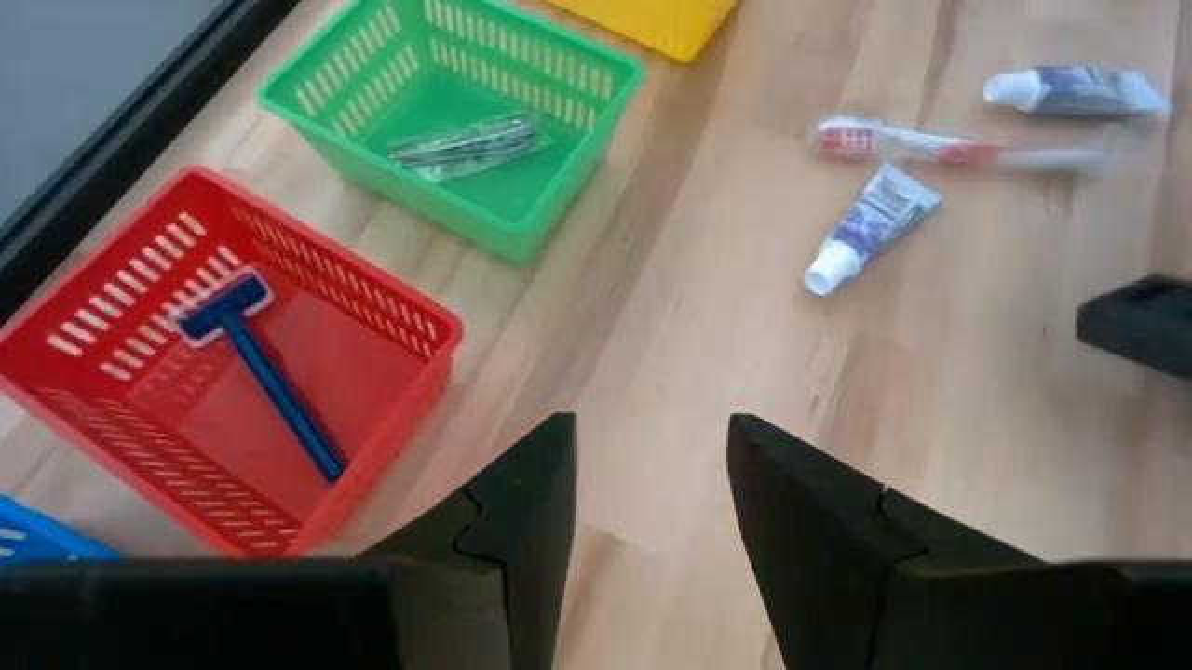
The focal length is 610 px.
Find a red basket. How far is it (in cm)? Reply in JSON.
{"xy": [140, 428], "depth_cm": 25.6}
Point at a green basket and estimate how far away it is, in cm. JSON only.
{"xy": [539, 75], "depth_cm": 32.2}
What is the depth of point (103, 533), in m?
0.255
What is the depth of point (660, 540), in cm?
25.8
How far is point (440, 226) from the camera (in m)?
0.316
